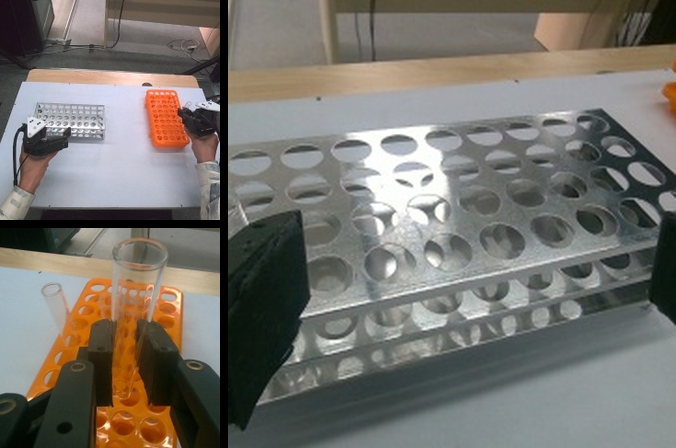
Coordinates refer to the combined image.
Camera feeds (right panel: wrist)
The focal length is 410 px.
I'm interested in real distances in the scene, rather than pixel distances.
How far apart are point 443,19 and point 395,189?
7.696ft

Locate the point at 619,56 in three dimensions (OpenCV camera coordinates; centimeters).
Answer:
(22.0, -22.1, 54.1)

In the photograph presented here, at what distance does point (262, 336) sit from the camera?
0.07 m

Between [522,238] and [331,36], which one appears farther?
[331,36]

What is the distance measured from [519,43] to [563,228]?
2182 millimetres

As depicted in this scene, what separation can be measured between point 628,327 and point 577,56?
408 mm

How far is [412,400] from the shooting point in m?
0.19

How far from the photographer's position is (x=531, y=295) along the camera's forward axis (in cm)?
18.6

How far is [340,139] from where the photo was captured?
198 mm

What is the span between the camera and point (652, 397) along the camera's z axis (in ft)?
0.67

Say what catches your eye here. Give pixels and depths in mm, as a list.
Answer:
- metal rack (433,200): 176 mm

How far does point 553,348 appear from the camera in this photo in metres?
0.22

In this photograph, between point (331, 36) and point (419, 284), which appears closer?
point (419, 284)

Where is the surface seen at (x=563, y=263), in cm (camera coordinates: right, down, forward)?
(4.5, 1.6, 16.6)

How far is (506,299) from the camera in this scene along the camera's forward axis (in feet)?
0.60

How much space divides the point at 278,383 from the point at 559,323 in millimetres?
136

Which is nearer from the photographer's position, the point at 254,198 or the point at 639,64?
the point at 254,198

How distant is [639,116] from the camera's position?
40.0 cm
